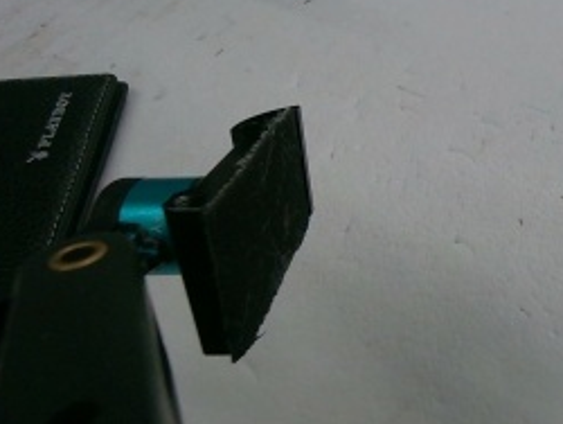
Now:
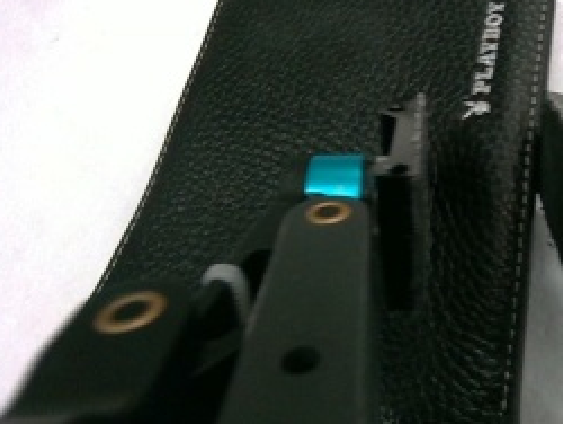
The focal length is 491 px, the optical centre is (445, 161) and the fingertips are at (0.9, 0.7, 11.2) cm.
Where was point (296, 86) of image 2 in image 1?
out of view
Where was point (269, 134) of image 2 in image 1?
out of view
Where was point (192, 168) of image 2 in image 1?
out of view
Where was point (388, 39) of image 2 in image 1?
out of view
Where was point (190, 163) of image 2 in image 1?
out of view
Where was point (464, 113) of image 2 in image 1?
[28, 159]
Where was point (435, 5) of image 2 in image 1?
[17, 96]
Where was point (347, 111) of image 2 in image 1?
out of view
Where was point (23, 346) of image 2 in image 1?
out of view
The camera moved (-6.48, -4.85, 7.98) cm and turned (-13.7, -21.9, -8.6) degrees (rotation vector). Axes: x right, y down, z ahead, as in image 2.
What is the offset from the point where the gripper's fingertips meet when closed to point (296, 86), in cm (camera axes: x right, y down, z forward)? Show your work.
Match in image 1: out of view, so can't triangulate
Depth by eye: about 12.2 cm
Right of the camera = (x - centre x) * depth / focal length = (296 - 445) * 12.2 / 491 = -3.7 cm
Down from the camera = (y - centre y) * depth / focal length = (86 - 161) * 12.2 / 491 = -1.9 cm
From the fingertips = (right, down, depth) - fingertips = (-3.7, -1.9, 12.2) - (0.9, 0.7, 11.2) = (-4.6, -2.6, 1.0) cm
If I closed now, would that point be between the fingertips? no
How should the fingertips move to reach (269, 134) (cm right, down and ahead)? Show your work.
Match in image 1: out of view, so can't triangulate
Depth by eye: about 11.5 cm
Right of the camera = (x - centre x) * depth / focal length = (269 - 445) * 11.5 / 491 = -4.1 cm
Down from the camera = (y - centre y) * depth / focal length = (134 - 161) * 11.5 / 491 = -0.6 cm
From the fingertips = (right, down, depth) - fingertips = (-4.1, -0.6, 11.5) - (0.9, 0.7, 11.2) = (-5.0, -1.3, 0.3) cm
If I closed now, would that point be between the fingertips? no
